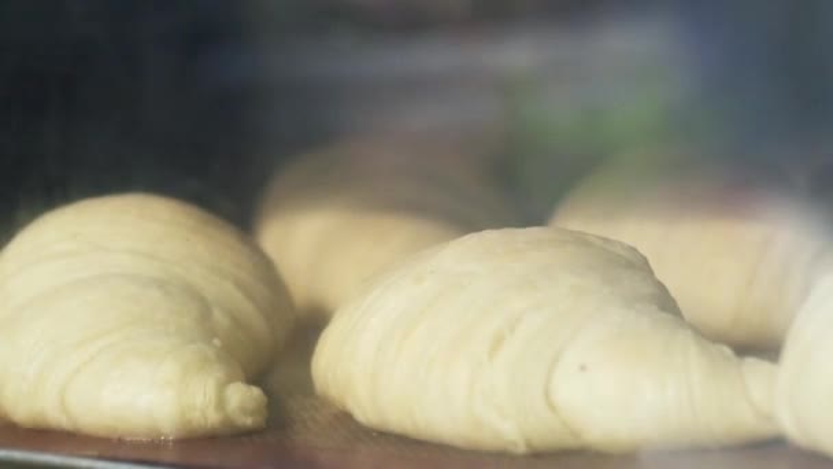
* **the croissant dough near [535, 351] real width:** 0.057m
